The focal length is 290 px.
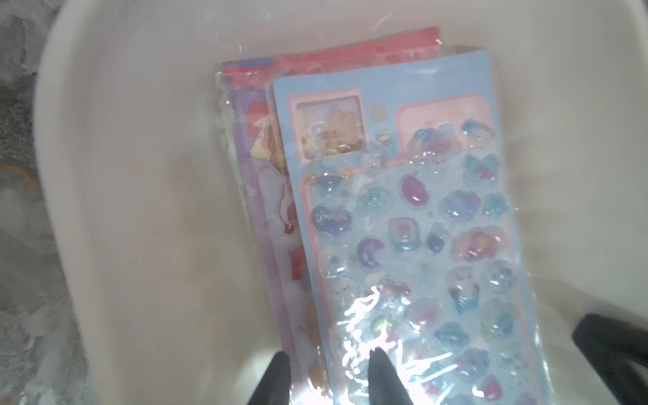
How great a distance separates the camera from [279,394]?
0.076 meters

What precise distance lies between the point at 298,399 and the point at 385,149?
0.310ft

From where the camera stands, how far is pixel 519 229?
135 mm

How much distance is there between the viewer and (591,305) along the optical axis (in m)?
0.112

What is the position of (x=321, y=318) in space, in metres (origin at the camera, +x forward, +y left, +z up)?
(0.111, 0.001, -0.040)

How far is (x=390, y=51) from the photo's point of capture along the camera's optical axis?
0.361 ft

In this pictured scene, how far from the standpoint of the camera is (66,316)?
121 mm

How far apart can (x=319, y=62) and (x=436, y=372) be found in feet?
0.400

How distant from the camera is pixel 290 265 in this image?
111 millimetres

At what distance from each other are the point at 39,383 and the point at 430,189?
17.1cm

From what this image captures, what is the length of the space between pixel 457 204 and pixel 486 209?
0.013m

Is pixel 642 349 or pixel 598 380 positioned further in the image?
pixel 598 380

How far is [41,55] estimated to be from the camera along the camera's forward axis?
0.118 metres

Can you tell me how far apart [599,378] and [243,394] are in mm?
142

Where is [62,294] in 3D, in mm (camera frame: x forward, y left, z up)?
(121, 105, -34)

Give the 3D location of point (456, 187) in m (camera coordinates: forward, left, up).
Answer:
(0.114, -0.052, 0.006)

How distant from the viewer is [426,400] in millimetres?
117

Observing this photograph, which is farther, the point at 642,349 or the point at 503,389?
the point at 503,389

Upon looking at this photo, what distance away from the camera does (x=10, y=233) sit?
0.387ft
